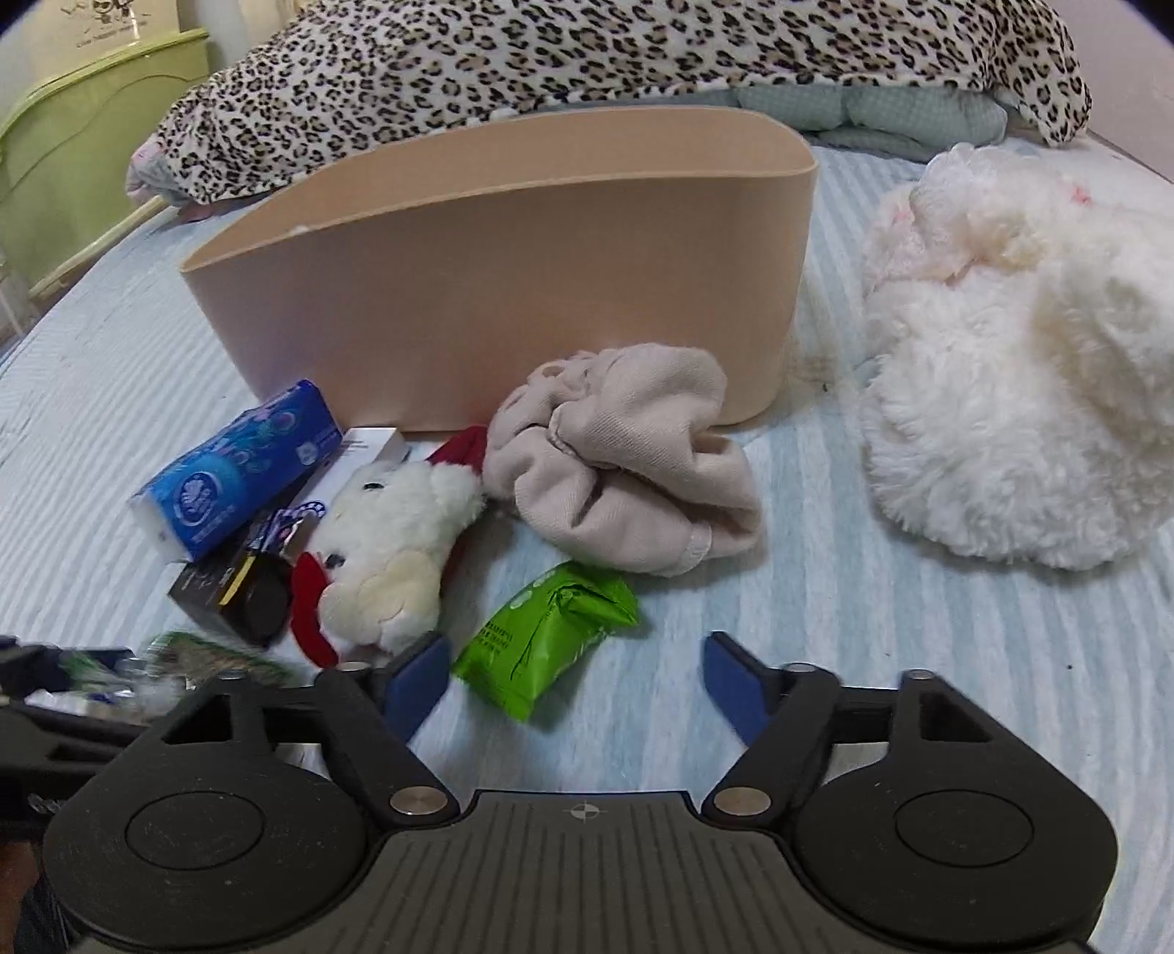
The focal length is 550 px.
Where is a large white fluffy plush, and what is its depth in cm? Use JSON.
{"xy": [1028, 382], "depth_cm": 14.1}
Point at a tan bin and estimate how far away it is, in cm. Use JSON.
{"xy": [513, 265], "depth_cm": 17.1}
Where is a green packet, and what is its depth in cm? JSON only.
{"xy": [551, 638], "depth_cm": 15.9}
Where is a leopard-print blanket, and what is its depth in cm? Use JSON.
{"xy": [587, 52], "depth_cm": 46.6}
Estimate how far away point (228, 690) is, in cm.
7.7
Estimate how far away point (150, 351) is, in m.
0.372
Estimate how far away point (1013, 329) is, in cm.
14.9
